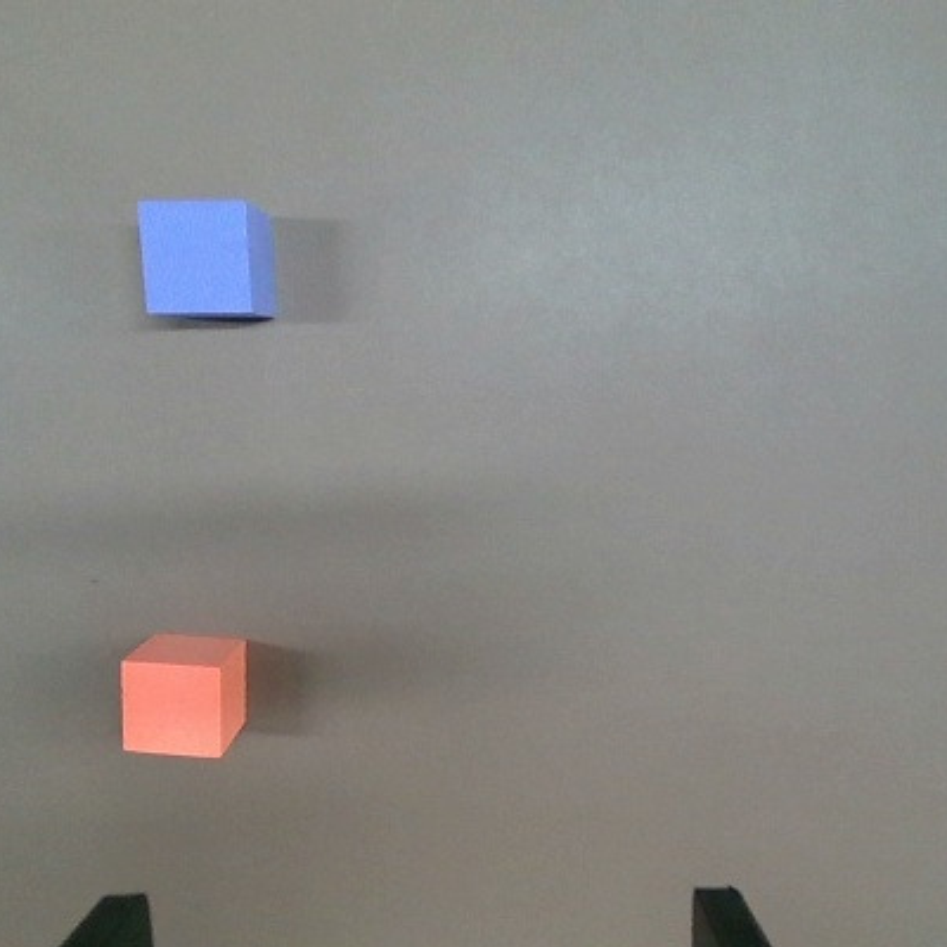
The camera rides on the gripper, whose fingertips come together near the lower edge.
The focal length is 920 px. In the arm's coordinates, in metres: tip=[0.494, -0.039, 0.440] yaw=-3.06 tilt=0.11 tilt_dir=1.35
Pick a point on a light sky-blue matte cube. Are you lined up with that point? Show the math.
Light sky-blue matte cube: at (207, 249)
Going straight down, the gripper lands at: (483, 514)
Offset right in the image ≈ -0.149 m
Offset up in the image ≈ 0.159 m
Image right, in the arm's axes = (cos(yaw), sin(yaw)) = (cos(-3.06), sin(-3.06)) = (-0.997, -0.082)
Image up, in the arm's axes = (-sin(yaw), cos(yaw)) = (0.082, -0.997)
Move = offset right * image right + offset up * image up = -0.149 * (-0.997, -0.082) + 0.159 * (0.082, -0.997) = (0.162, -0.146) m
Target = tip + move = (0.494, -0.039) + (0.162, -0.146) = (0.656, -0.185) m
Distance to move = sqrt(0.162^2 + (-0.146)^2) = 0.218 m
Lined up (within 0.02 m)? 0.218 >= 0.02, so no
